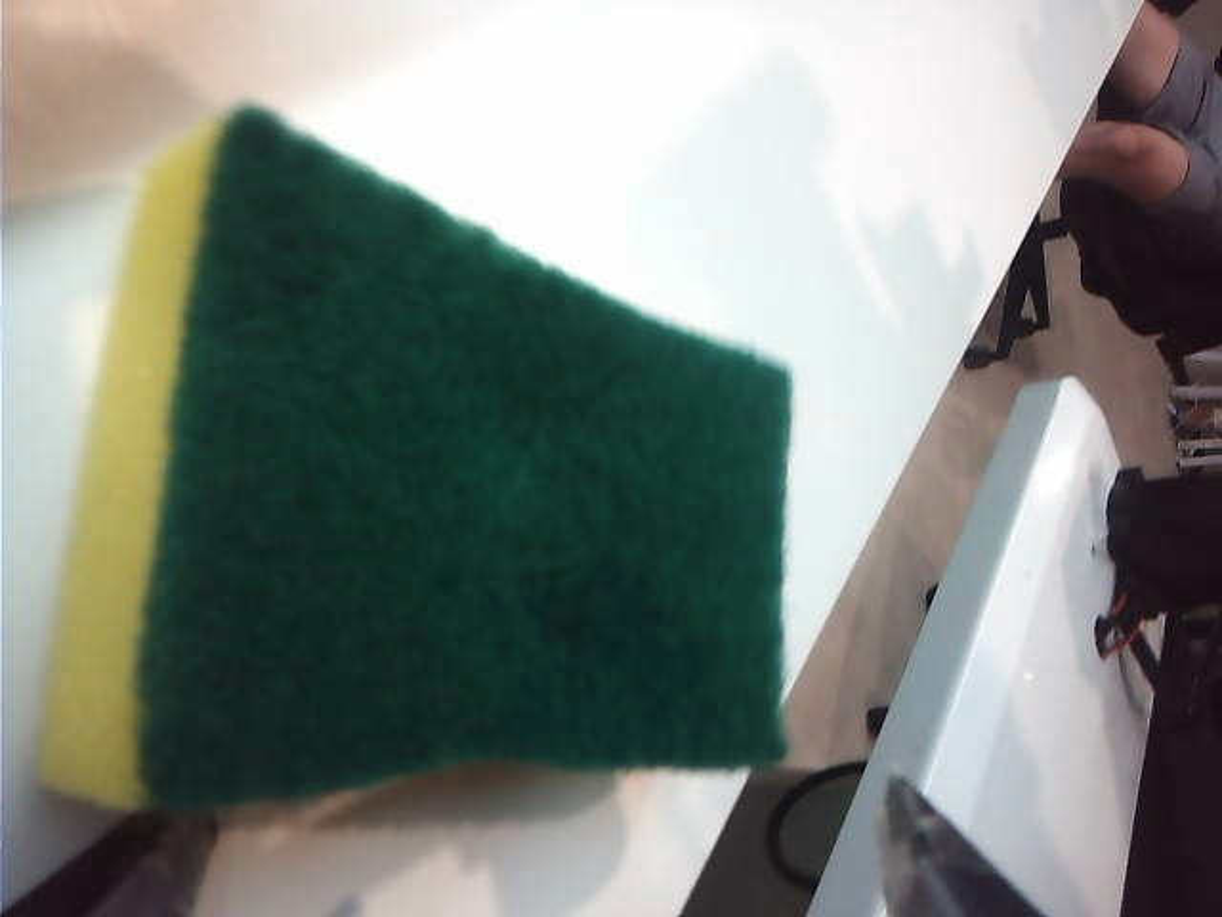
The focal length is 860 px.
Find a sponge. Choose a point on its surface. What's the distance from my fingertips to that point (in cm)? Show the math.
Where the fingertips would meet: at (542, 808), depth ≈ 9.5 cm
Sponge: at (422, 507), depth ≈ 9.8 cm
Forward = object depth - fingertip depth = 9.8 - 9.5 = 0.3 cm
Right of the fingertips ≈ -1.4 cm
Down from the fingertips ≈ -3.3 cm
Straight-line distance = sqrt(forward^2 + right^2 + down^2) = sqrt(0.3^2 + (-1.4)^2 + (-3.3)^2) = 3.6 cm
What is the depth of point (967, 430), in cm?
214.8
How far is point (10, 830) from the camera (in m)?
0.09
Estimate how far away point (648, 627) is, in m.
0.12
